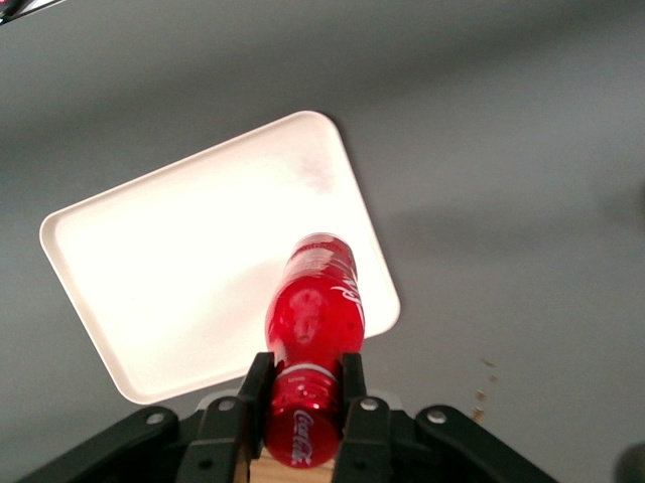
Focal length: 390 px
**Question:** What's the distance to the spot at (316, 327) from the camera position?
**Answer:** 16.2cm.

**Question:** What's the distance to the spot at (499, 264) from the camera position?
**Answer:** 44.0cm.

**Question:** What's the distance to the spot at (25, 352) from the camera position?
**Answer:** 50.0cm.

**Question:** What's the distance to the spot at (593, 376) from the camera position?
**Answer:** 46.4cm.

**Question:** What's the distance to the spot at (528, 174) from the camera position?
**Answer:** 41.7cm.

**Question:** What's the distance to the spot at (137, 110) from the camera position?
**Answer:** 42.6cm.

